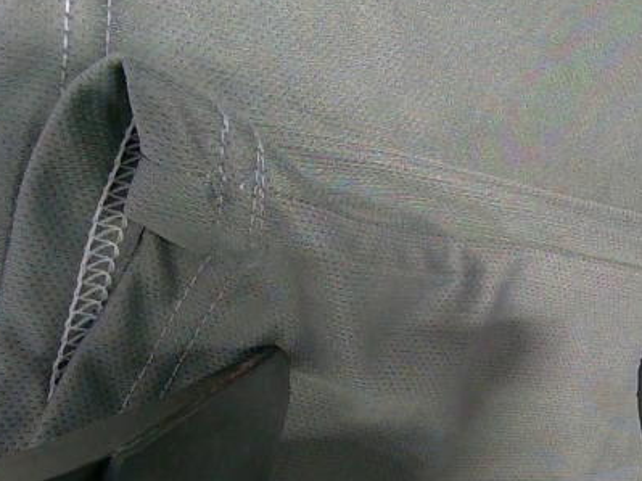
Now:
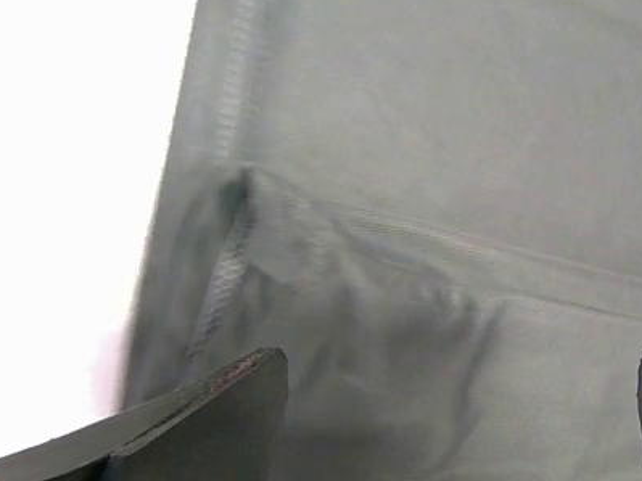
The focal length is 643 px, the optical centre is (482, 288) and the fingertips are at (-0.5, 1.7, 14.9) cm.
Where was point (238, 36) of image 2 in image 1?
out of view
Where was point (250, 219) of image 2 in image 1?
[135, 152]
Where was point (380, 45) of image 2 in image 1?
out of view
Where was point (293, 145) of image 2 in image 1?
[187, 29]
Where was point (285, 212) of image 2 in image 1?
[195, 141]
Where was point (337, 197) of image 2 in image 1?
[266, 114]
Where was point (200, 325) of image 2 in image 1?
[71, 318]
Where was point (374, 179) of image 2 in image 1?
[320, 85]
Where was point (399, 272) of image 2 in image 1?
[375, 228]
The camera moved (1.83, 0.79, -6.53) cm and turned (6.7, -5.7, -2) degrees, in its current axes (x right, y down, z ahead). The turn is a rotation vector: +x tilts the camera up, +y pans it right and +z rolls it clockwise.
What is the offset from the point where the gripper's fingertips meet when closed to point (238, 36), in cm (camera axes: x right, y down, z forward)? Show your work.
In image 1: out of view, so can't triangulate
Depth ~ 19.2 cm
Right of the camera = (x - centre x) * depth / focal length = (238 - 482) * 19.2 / 643 = -7.3 cm
Down from the camera = (y - centre y) * depth / focal length = (36 - 288) * 19.2 / 643 = -7.5 cm
From the fingertips = (right, down, depth) - fingertips = (-7.3, -7.5, 19.2) - (-0.5, 1.7, 14.9) = (-6.8, -9.2, 4.3) cm
Between the fingers? no
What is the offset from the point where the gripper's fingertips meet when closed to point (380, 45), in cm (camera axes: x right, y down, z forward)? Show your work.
In image 1: out of view, so can't triangulate
Depth ~ 20.8 cm
Right of the camera = (x - centre x) * depth / focal length = (380 - 482) * 20.8 / 643 = -3.3 cm
Down from the camera = (y - centre y) * depth / focal length = (45 - 288) * 20.8 / 643 = -7.9 cm
From the fingertips = (right, down, depth) - fingertips = (-3.3, -7.9, 20.8) - (-0.5, 1.7, 14.9) = (-2.8, -9.6, 5.9) cm
Between the fingers? no
